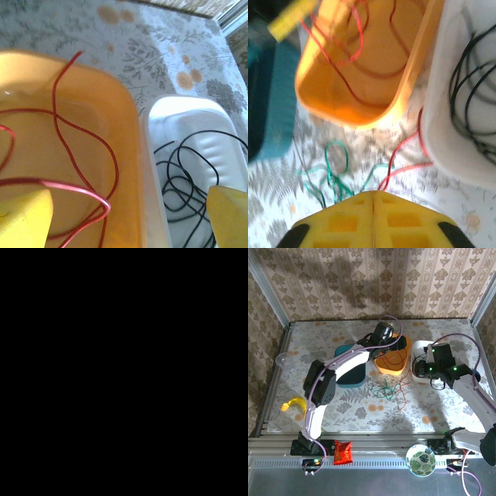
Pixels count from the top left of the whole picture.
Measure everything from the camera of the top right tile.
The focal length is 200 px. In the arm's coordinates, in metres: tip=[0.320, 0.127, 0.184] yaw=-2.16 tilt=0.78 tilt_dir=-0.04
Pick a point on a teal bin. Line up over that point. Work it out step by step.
Teal bin: at (250, 99)
Going straight down, the gripper lands at: (437, 178)
Error right in the image ≈ -0.365 m
Error up in the image ≈ 0.159 m
Image right, in the arm's axes = (cos(yaw), sin(yaw)) = (cos(-2.16), sin(-2.16)) = (-0.556, -0.831)
Image up, in the arm's axes = (-sin(yaw), cos(yaw)) = (0.831, -0.556)
Move = error right × image right + error up × image up = -0.365 × (-0.556, -0.831) + 0.159 × (0.831, -0.556) = (0.335, 0.215) m
New position = tip + move = (0.320, 0.127) + (0.335, 0.215) = (0.655, 0.342) m
Distance to move = √(0.335² + 0.215²) = 0.398 m
Lined up already (within 0.02 m)? 0.398 ≥ 0.02, so no
